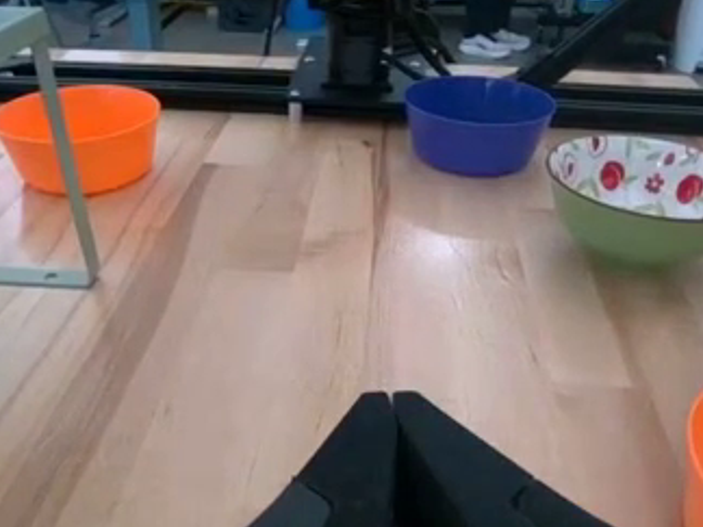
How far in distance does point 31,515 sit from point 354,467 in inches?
9.45

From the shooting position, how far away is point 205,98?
0.67m

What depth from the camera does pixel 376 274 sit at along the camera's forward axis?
424mm

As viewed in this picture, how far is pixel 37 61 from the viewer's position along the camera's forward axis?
1.098 feet

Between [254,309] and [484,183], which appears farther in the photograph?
[484,183]

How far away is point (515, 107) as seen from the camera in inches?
23.46

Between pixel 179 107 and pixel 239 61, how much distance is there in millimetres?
108

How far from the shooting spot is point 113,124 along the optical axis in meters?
0.56

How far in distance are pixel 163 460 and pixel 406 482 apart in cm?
23.2

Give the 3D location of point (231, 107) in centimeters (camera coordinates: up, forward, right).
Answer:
(14.6, 66.8, -11.4)

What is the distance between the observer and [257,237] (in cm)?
45.9

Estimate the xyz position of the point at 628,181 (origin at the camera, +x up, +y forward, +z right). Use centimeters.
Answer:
(5.5, 48.6, 18.7)

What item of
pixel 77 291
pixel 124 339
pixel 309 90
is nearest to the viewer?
pixel 124 339

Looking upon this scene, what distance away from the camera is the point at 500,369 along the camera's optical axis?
35.3 centimetres

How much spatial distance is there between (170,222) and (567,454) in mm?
296

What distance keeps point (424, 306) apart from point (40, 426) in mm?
208

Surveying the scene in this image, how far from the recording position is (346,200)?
1.674 ft

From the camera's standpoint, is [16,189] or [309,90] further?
[309,90]

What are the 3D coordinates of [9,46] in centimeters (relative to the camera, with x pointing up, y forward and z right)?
(9.4, 30.6, -14.9)

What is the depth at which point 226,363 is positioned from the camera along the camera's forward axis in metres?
0.35

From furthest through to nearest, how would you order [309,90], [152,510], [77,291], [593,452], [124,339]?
[309,90], [77,291], [124,339], [593,452], [152,510]

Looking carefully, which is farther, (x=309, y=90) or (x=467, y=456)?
(x=309, y=90)

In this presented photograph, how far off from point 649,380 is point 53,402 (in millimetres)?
289
